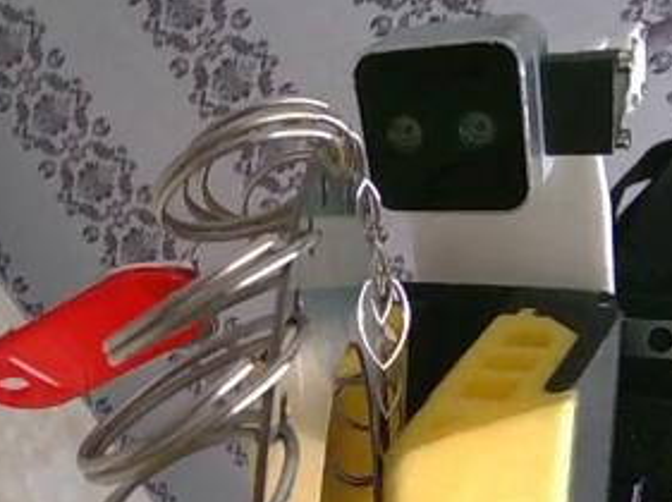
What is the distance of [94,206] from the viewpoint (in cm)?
72.4

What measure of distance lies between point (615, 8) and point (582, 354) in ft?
1.62

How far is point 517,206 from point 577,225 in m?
0.01

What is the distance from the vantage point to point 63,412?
2.105 ft

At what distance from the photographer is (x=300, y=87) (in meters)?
0.68

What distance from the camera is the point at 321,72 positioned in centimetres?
67.7

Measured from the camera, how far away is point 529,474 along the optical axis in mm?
168

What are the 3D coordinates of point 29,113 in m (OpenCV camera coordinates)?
(-0.234, -0.104, 0.719)

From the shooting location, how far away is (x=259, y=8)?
2.219 feet

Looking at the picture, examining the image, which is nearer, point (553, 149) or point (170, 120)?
point (553, 149)

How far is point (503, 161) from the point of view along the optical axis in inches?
9.06

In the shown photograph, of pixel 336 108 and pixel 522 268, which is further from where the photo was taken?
pixel 336 108

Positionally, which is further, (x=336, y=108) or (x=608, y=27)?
(x=336, y=108)

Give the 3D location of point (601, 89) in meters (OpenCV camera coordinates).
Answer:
(0.059, -0.036, 0.225)

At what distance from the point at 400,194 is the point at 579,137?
0.146 ft

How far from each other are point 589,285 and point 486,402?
71 millimetres

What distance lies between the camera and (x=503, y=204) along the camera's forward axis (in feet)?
0.77
